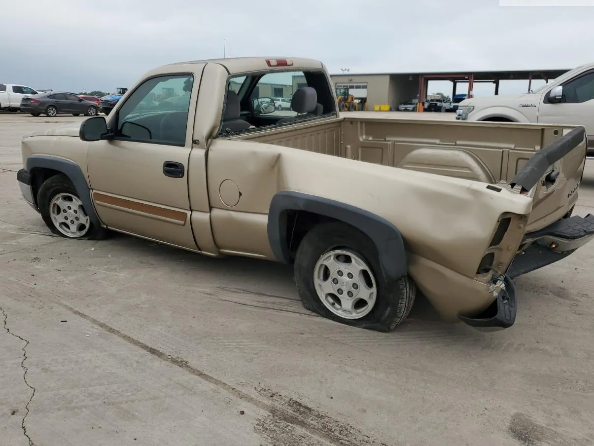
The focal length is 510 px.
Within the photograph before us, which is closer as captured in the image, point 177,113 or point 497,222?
point 497,222

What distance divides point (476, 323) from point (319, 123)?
2.54 meters

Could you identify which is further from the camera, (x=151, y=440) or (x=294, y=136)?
(x=294, y=136)

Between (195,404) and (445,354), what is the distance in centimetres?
152

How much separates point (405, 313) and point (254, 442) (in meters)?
1.29

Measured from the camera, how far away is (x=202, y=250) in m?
4.06

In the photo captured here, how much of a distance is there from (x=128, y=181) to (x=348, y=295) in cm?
214

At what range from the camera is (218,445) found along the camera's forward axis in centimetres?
238

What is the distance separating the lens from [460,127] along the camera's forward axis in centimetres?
461

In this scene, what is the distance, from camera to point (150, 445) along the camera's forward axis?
2383mm

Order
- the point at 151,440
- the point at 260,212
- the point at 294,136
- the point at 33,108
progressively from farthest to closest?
the point at 33,108 → the point at 294,136 → the point at 260,212 → the point at 151,440

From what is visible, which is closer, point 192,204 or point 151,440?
point 151,440

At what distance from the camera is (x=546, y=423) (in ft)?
8.23

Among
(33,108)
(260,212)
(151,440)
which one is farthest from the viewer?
(33,108)

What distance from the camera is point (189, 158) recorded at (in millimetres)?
3807

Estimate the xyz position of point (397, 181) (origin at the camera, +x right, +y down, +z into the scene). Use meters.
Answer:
(0.58, -0.24, 2.96)

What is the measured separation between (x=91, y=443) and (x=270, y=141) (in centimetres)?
252

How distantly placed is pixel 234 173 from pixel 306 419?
5.80 feet

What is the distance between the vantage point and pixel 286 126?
4.43 metres

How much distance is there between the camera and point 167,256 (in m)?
4.82

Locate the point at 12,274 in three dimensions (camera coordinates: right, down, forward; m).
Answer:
(-2.42, 0.43, 4.37)

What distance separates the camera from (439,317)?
364cm

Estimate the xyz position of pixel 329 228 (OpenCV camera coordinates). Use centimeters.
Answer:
(21, 3, 329)
